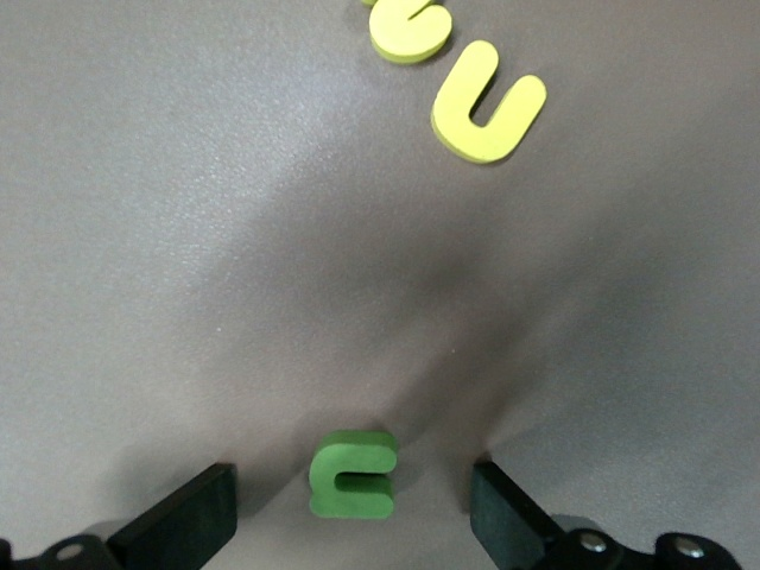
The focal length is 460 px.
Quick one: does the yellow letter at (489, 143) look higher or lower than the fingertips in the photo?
Higher
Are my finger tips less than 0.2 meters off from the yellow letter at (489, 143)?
Yes
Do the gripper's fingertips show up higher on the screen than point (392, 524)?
Yes
